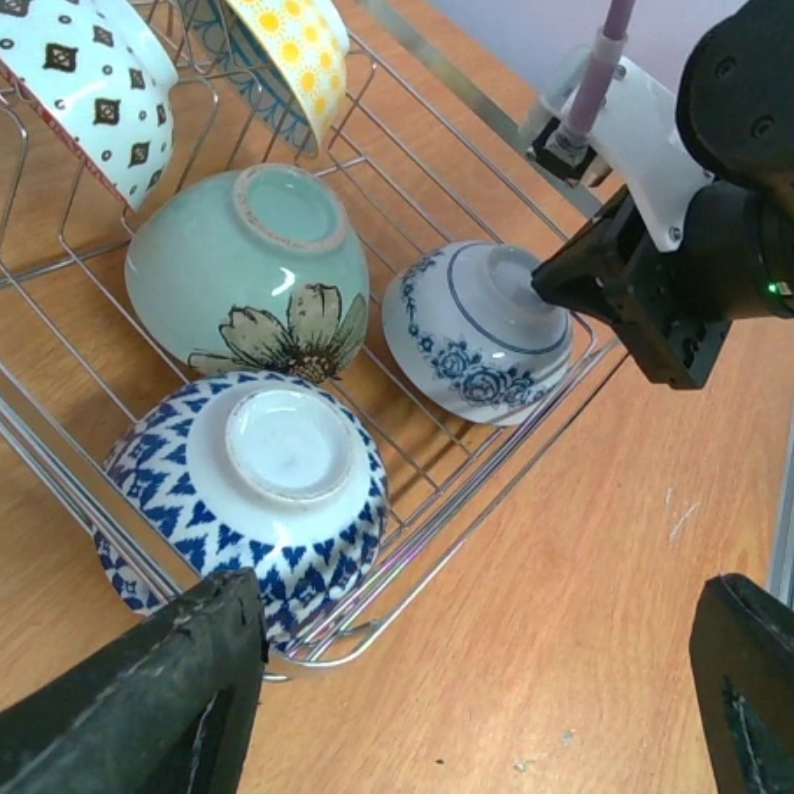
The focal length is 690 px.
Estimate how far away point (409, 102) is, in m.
0.58
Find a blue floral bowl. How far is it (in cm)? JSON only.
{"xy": [251, 468], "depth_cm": 23.6}
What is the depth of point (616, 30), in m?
0.22
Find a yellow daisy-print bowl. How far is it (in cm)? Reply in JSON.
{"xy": [258, 14], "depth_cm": 32.3}
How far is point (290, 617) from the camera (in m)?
0.23
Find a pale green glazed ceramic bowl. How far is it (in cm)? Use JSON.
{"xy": [246, 277], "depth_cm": 28.0}
